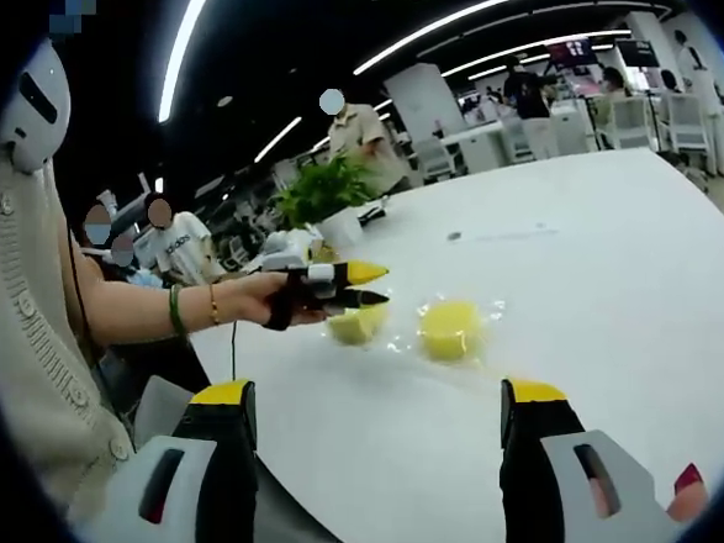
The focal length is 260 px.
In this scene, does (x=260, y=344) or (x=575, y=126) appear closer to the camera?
(x=260, y=344)

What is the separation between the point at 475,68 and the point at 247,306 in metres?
6.79

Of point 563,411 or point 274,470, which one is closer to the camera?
point 563,411

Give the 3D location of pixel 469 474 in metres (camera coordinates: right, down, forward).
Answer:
(0.095, 0.187, 0.170)

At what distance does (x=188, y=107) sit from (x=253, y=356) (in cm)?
360.9

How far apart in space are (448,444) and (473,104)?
639.2cm

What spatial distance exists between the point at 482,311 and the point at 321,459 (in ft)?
0.98

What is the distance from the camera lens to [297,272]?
13.48 inches

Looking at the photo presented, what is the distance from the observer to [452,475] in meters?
0.18

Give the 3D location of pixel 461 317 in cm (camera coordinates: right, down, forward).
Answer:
(12.4, 5.8, 30.6)

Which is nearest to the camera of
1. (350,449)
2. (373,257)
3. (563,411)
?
(563,411)

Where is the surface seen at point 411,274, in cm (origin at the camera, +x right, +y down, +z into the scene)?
(10.4, 0.7, 54.8)

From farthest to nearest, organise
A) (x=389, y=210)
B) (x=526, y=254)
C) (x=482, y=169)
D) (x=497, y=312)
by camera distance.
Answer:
(x=482, y=169), (x=389, y=210), (x=526, y=254), (x=497, y=312)

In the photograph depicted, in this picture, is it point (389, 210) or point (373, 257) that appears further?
point (389, 210)

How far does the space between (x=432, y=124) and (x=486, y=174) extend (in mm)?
4980

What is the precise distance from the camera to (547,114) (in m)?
1.78

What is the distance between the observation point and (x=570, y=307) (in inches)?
10.09

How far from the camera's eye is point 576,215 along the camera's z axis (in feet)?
1.30

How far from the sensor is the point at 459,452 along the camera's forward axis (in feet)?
0.64

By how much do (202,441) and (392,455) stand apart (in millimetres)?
236

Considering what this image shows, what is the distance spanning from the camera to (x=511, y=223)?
51.3 cm

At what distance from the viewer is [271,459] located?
282 millimetres

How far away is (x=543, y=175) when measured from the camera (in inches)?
25.39
